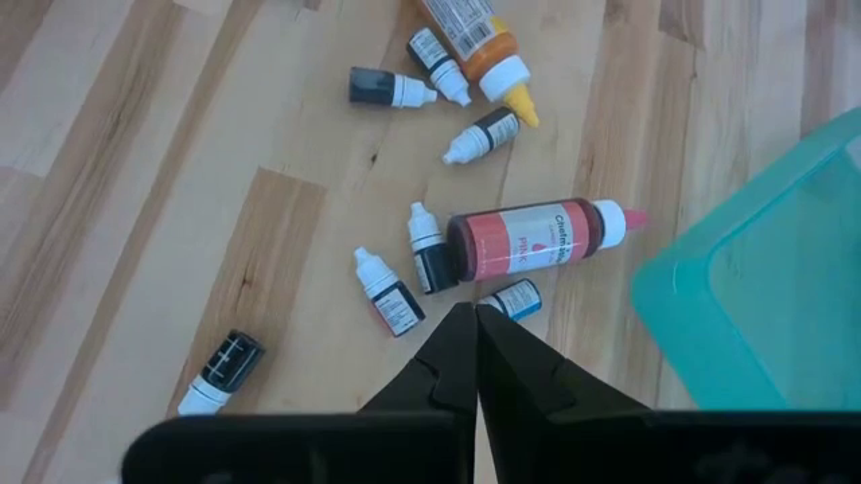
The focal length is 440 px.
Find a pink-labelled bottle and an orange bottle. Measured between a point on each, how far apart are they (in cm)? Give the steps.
Pink-labelled bottle: pixel (506, 241), depth ≈ 21.8 cm
Orange bottle: pixel (479, 39), depth ≈ 24.0 cm
Gap across the image ≈ 11.2 cm
Depth gap = 24.0 - 21.8 = 2.2 cm
Straight-line distance = sqrt(gap across the image^2 + depth gap^2) = sqrt(11.2^2 + 2.2^2) = 11.4 cm
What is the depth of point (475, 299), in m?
0.24
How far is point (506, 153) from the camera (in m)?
0.27
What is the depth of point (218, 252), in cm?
21.8
